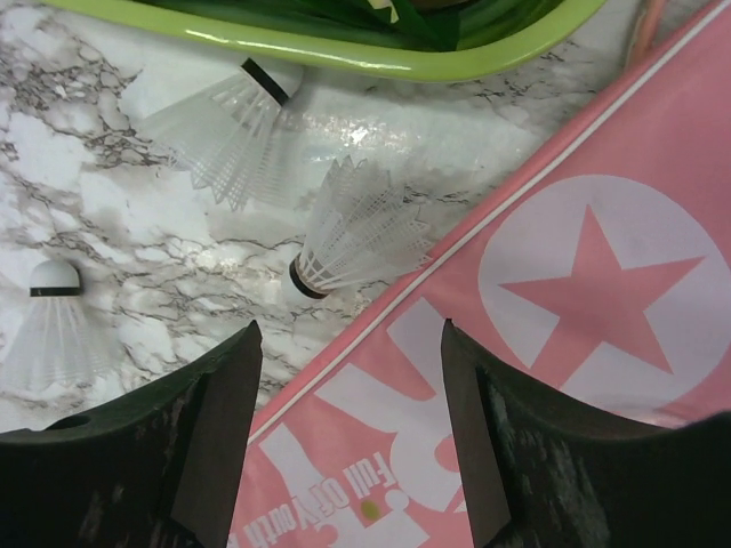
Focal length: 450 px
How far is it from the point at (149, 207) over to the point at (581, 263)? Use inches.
They're about 9.5 inches apart.

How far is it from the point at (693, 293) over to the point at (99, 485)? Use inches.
They're about 8.1 inches apart.

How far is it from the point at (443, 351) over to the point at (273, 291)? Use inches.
They're about 5.6 inches apart.

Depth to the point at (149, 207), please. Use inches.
About 10.7 inches.

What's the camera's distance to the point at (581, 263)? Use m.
That's 0.188 metres.

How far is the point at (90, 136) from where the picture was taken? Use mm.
It's roughly 269 millimetres from the lens.

